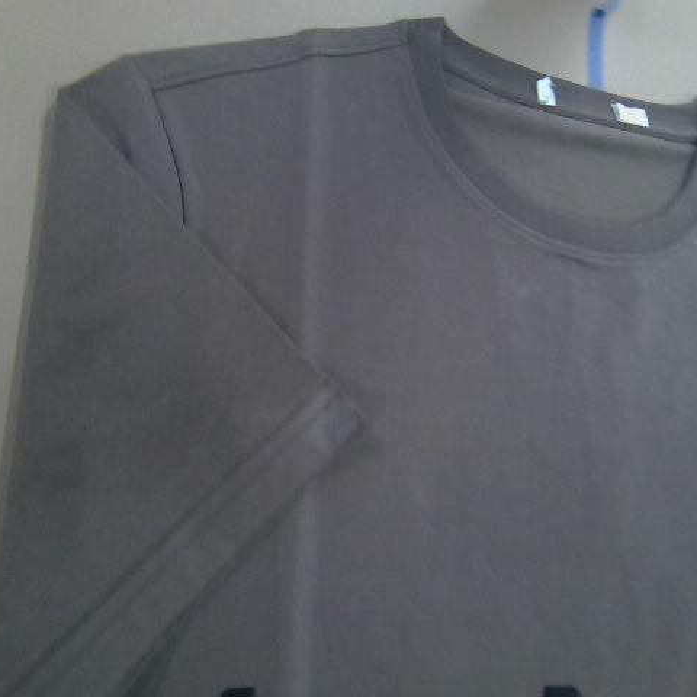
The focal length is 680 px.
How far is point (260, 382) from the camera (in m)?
0.270
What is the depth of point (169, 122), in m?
0.285
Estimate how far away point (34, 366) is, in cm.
24.5
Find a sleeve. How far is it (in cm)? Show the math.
Pixel: (174, 420)
Edges: (20, 374), (356, 432)
Span in pixels = √((356 - 20)² + (432 - 374)²) = 341 px
Real span ≈ 12.8 cm
Distance from the camera = focal length · real span / span in pixels = 680 · 12.8 / 341 = 25.5 cm
